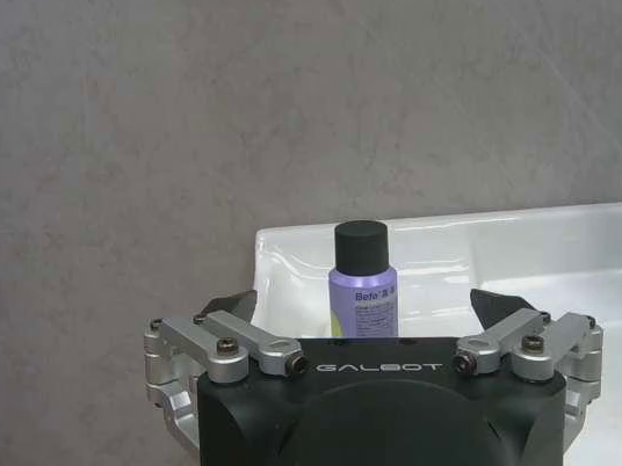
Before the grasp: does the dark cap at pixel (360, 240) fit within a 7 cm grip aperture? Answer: yes
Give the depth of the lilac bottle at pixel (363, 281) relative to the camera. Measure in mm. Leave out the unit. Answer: 278
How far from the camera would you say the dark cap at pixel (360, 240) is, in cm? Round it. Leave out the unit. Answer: 28
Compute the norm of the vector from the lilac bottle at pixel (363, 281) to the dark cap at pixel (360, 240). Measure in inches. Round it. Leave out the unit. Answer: 1
